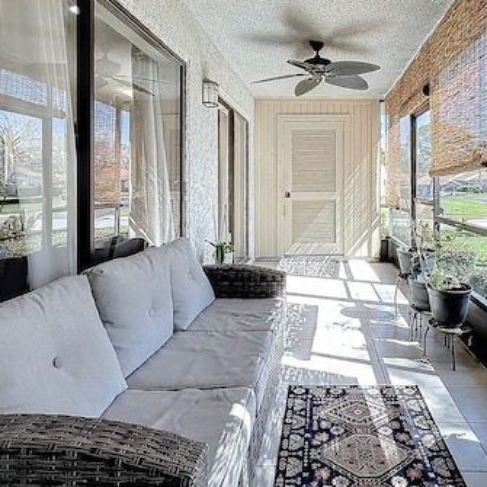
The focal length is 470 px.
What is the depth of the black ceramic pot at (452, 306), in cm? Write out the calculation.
Opposite edges: (450, 287), (450, 328)
Real size ≈ 27.2 cm
Size in pixels = 328 - 287 = 41 px
Distance = focal length * real size / size in pixels = 470 * 27.2 / 41 = 311.8 cm
